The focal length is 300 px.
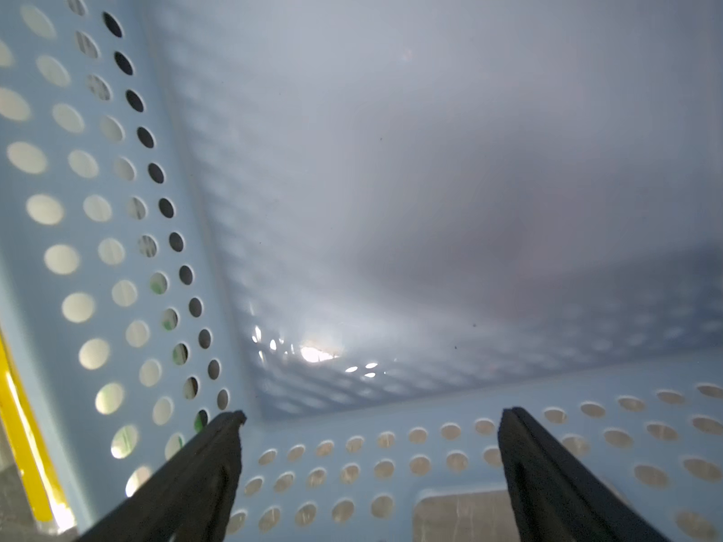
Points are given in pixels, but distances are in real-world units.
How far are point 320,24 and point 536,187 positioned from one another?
119 millimetres

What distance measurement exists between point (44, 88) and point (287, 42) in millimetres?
91

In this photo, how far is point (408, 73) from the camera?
0.13 m

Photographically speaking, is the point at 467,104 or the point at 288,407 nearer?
the point at 467,104

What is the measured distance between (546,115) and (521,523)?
140 millimetres

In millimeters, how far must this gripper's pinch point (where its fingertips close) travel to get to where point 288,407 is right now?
90

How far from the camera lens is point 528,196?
0.14 meters

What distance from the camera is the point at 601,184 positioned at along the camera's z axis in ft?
0.43

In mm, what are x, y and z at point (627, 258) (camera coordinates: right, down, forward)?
(120, -6, 134)

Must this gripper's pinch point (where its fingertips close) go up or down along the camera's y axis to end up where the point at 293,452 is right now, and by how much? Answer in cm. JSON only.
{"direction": "down", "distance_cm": 4.2}

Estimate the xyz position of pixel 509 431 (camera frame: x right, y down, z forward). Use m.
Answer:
(0.044, 0.045, 0.091)

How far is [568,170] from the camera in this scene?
0.13 m

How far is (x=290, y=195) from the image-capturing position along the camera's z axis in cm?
15.0

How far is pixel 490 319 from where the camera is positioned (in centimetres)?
14.8

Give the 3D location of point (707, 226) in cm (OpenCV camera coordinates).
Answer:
(15.0, -1.8, 12.8)

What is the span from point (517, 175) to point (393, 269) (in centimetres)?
6.9

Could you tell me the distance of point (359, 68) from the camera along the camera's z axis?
0.14m

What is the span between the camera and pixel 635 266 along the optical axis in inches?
5.29

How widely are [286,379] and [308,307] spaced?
0.04 metres

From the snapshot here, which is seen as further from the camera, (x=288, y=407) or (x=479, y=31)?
(x=288, y=407)

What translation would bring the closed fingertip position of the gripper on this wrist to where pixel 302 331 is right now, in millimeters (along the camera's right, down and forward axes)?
(-34, -18, 67)

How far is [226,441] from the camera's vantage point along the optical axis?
0.291 ft

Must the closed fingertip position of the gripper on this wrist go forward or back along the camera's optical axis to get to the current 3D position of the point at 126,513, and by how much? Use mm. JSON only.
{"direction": "back", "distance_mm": 35}

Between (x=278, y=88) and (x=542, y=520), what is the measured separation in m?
0.18
